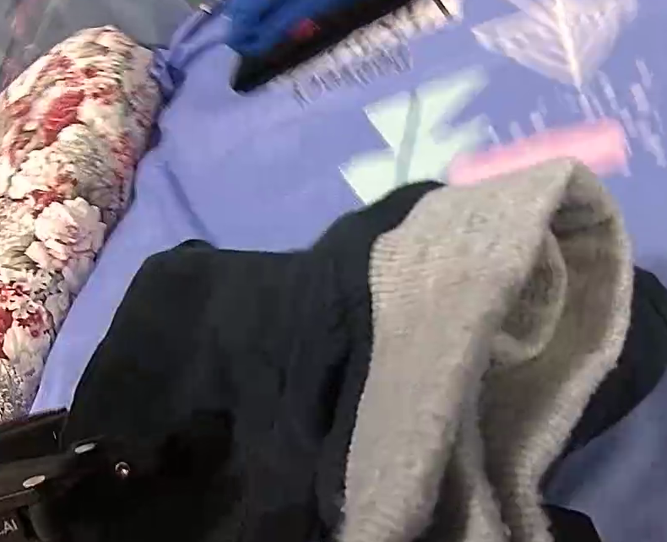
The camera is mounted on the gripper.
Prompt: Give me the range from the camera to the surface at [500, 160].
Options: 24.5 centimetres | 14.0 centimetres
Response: 24.5 centimetres

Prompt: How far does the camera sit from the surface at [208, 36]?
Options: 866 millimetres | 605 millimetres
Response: 605 millimetres

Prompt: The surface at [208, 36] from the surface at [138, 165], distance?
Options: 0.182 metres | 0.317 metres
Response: 0.182 metres

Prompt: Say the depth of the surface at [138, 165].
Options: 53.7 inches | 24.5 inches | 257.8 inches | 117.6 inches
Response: 24.5 inches

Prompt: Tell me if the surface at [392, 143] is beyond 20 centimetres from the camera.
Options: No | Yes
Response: Yes

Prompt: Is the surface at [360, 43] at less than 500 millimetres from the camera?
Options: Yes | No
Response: Yes

